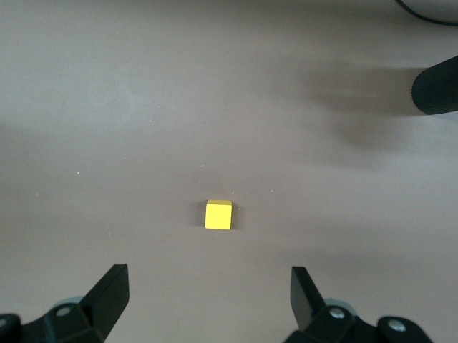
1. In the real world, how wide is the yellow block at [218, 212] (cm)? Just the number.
4.9
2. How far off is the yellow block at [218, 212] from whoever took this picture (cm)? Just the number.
53.9
